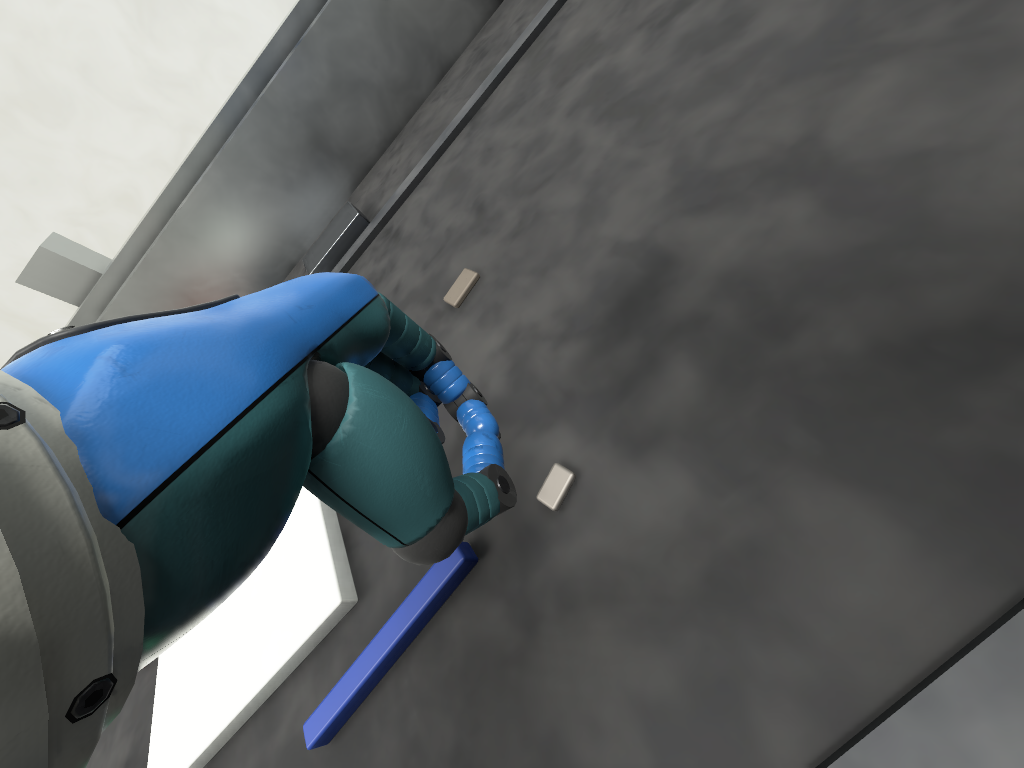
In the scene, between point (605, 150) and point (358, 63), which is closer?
point (605, 150)

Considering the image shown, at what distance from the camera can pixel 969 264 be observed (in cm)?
14.7

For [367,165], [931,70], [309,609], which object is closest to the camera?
[931,70]

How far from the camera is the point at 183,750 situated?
0.270 meters

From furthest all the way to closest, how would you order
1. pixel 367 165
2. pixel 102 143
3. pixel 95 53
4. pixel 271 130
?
pixel 102 143 > pixel 95 53 > pixel 367 165 > pixel 271 130

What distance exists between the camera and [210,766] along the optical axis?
271mm

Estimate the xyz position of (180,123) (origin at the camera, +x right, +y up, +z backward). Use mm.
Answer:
(-2747, 2159, -3249)

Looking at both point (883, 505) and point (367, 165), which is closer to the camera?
point (883, 505)

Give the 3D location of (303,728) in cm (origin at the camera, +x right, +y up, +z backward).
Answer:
(-11.7, -19.4, -22.0)

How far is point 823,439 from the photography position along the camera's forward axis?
0.151 m

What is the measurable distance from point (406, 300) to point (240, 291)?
14.58 inches

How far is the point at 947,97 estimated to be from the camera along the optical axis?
174mm

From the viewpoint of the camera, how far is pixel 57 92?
9.376 feet

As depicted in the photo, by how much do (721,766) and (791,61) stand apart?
344mm

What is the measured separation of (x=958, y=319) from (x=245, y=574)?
22.6 cm

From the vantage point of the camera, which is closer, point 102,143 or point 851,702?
point 851,702

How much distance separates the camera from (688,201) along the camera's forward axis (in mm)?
231

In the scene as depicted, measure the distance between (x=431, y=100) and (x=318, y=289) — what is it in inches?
22.90

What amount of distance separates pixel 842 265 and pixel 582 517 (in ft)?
0.531

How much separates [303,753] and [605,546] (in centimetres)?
22.4

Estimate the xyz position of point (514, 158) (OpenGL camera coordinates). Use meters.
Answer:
(0.002, 0.207, -0.360)

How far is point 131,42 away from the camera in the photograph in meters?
2.896

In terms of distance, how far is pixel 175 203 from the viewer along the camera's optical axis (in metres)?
0.511
